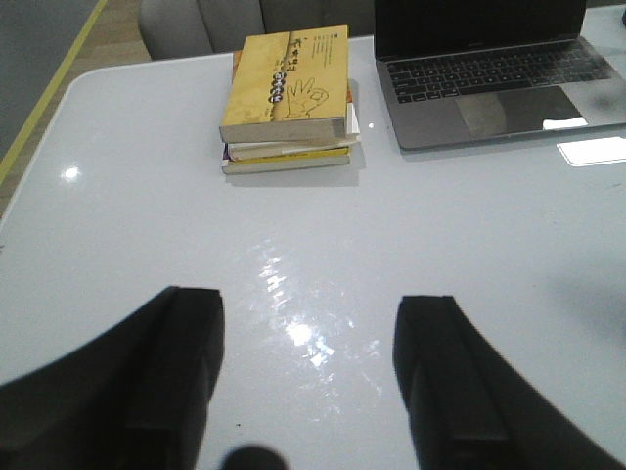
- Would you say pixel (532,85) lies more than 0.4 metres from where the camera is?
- Yep.
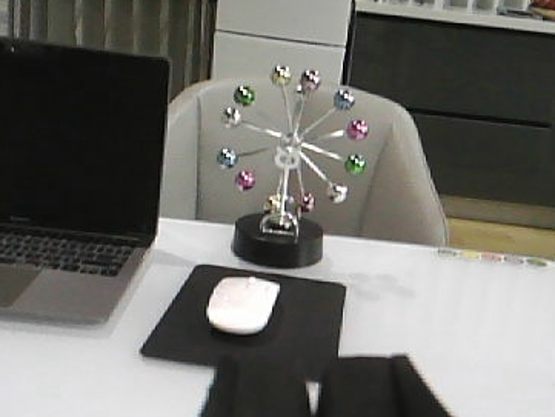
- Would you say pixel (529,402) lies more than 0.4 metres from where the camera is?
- Yep.
